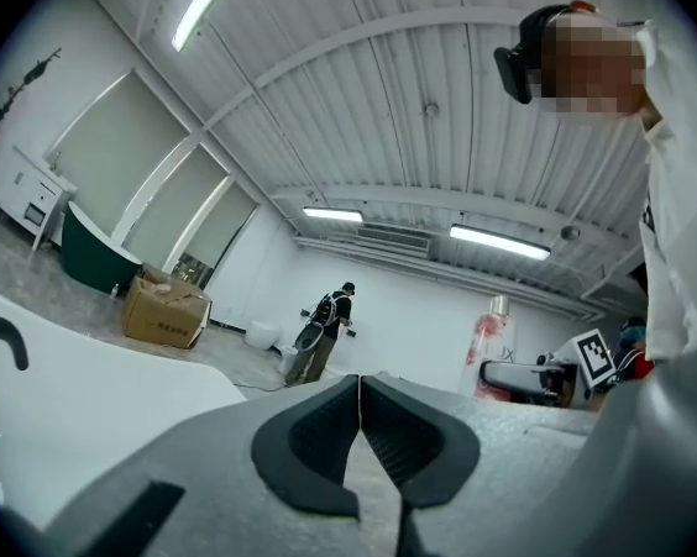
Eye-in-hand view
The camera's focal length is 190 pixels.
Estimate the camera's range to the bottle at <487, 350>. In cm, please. 16.6 centimetres
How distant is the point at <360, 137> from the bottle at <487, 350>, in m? 2.361 metres
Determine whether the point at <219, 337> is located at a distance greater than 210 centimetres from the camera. yes
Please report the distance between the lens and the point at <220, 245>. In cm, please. 323.4 centimetres
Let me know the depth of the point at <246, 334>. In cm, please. 337.5 centimetres
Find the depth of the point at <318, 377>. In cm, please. 247.7 centimetres
